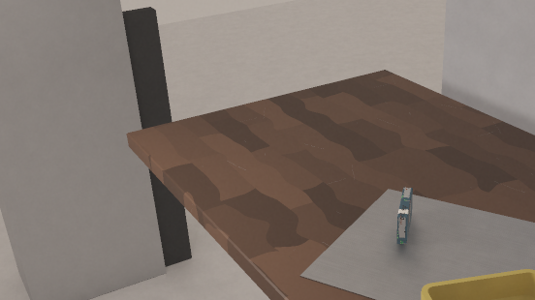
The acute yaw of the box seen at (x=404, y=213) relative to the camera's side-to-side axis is 75°.
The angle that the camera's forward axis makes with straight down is 65°.
